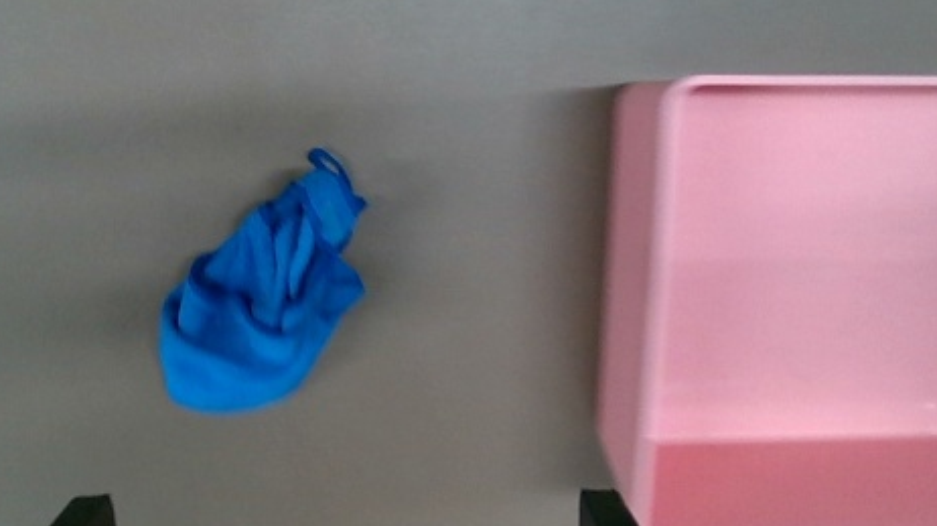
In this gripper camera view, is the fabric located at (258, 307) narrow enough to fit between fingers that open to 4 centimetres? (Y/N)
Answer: N.
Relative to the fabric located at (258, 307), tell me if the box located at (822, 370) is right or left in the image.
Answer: Right.
